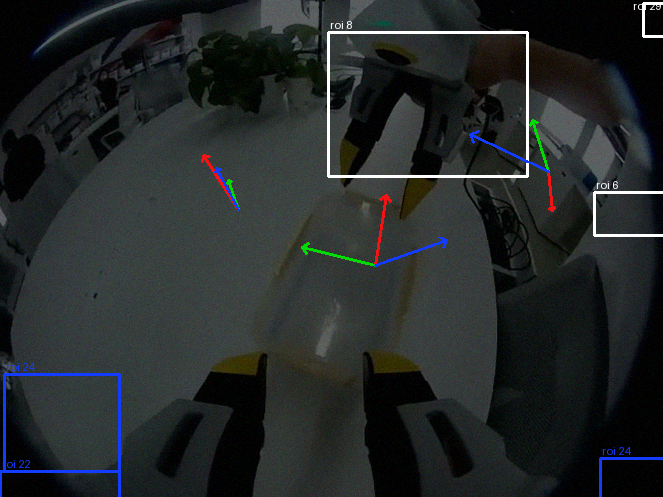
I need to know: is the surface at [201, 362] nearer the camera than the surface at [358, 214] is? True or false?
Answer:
True.
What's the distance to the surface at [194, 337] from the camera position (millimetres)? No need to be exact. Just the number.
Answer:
203
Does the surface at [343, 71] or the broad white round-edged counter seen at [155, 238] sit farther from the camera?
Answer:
surface at [343, 71]
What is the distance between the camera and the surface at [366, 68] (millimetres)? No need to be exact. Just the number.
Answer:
137
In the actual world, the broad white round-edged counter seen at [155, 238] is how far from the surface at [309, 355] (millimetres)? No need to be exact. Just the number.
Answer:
289
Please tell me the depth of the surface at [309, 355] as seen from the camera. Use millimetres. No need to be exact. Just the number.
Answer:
205
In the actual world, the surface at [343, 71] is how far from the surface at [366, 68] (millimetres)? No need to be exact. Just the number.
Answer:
1233
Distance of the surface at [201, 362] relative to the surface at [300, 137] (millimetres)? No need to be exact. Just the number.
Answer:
457
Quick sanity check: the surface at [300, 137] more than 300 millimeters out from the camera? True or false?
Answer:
True.
